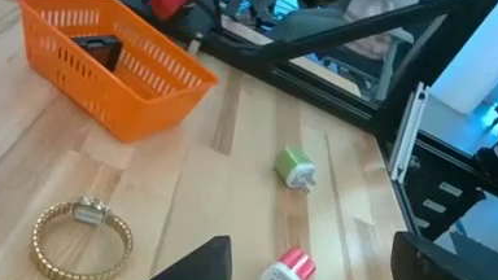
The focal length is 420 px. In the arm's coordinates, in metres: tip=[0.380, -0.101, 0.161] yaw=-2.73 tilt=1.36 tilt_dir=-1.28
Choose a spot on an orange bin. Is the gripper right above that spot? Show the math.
Orange bin: at (139, 105)
Where the gripper would land: below the picture
Offset right in the picture ≈ -0.079 m
Offset up in the picture ≈ 0.229 m
Picture right, in the arm's axes = (cos(yaw), sin(yaw)) = (cos(-2.73), sin(-2.73)) = (-0.916, -0.400)
Picture up, in the arm's axes = (-sin(yaw), cos(yaw)) = (0.400, -0.916)
Move = offset right * picture right + offset up * picture up = -0.079 * (-0.916, -0.400) + 0.229 * (0.400, -0.916) = (0.164, -0.178) m
New position = tip + move = (0.380, -0.101) + (0.164, -0.178) = (0.544, -0.279) m
Length of the move = sqrt(0.164^2 + (-0.178)^2) = 0.242 m
Lined up (within 0.02 m)? 0.242 >= 0.02, so no
